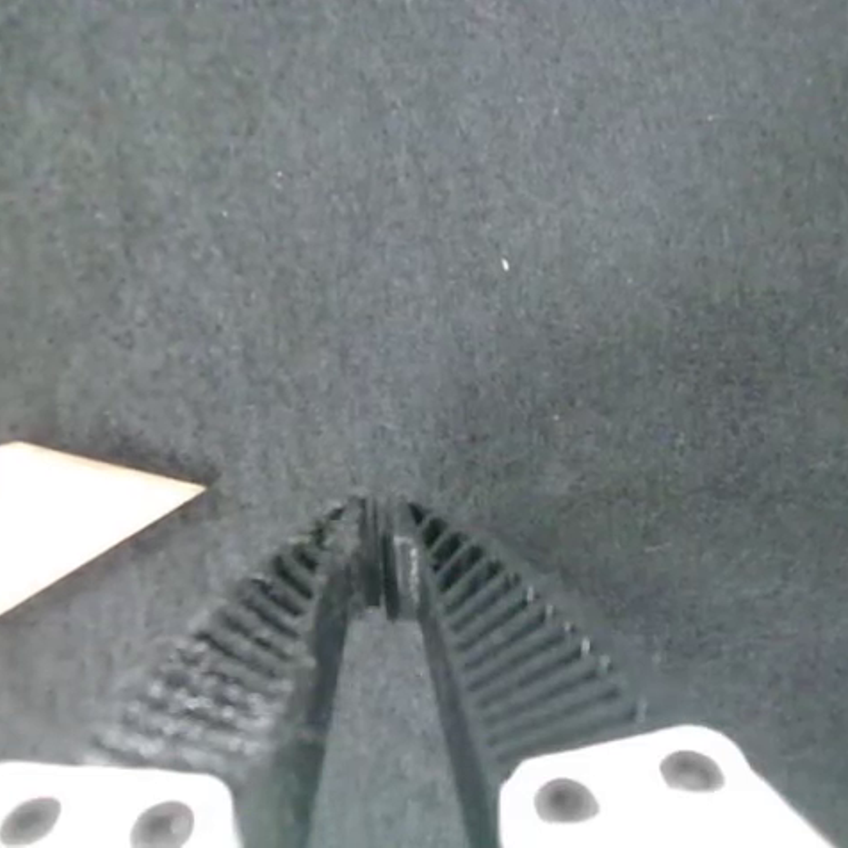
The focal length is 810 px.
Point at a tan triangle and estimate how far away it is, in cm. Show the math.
Pixel: (61, 517)
Edge pixels: (9, 443), (83, 565)
Size in the image = sqrt((83 - 9)^2 + (565 - 443)^2) = 143 px
Physical size ≈ 2.4 cm
Distance = focal length * physical size / size in the image = 810 * 2.4 / 143 = 13.6 cm
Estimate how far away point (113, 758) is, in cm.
8.2
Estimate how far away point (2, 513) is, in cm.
13.9
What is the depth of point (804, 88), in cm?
14.1
